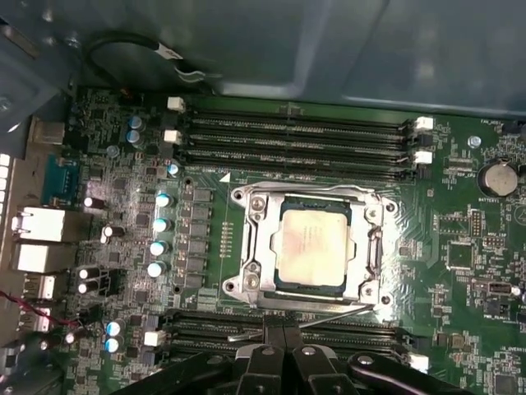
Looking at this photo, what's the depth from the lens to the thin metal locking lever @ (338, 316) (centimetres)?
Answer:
about 19.3 cm
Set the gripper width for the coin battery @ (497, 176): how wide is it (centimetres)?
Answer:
about 2.5 cm
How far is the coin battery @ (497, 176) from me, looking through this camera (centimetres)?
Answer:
about 19.8 cm
